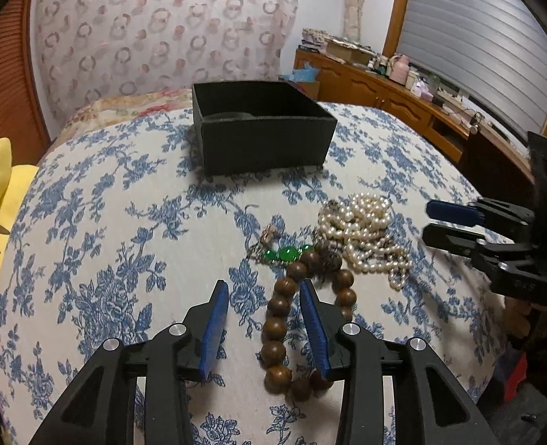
(1) whether the spot at pixel (411, 81) is farther from the viewer than the spot at pixel (261, 344)
(Y/N)
Solution: Y.
(2) If I'm looking through this camera, how far away is the spot at pixel (104, 329)?
Solution: 103 mm.
(3) If you measured from the camera, would the spot at pixel (129, 283) or the spot at pixel (346, 352) be closer?
Solution: The spot at pixel (346, 352).
(4) please estimate depth for the spot at pixel (440, 230)
Solution: 133 mm.
(5) What depth does the camera see the spot at pixel (99, 76) at?
Solution: 1178 mm.
